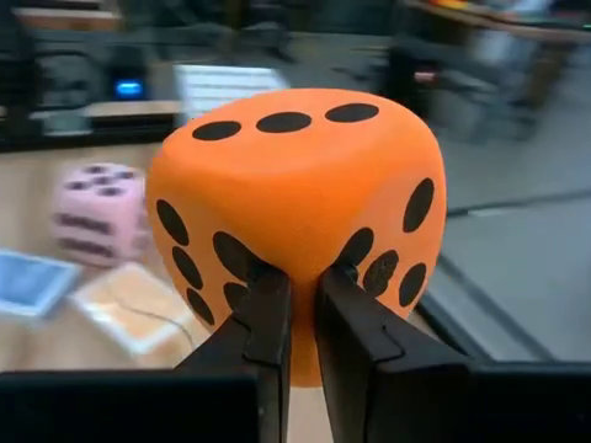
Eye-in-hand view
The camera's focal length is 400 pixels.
At what distance from the camera does pixel (5, 207) appear in cm? Digits only.
Answer:
44.1
Who is nearer to the camera, pixel (469, 311) or pixel (325, 127)?
Answer:
pixel (325, 127)
Does the camera see pixel (200, 54) at a greater distance than pixel (371, 329)?
Answer:
yes
How far does pixel (8, 107) lie from the point of view of this shot in cm? Digits only.
Answer:
51.3
distance camera pixel (53, 159)
[cm] Digits only.
Answer:
54.3
Determine the distance from pixel (5, 207) to pixel (200, 54). [cm] Digits only.
Answer:
360.3
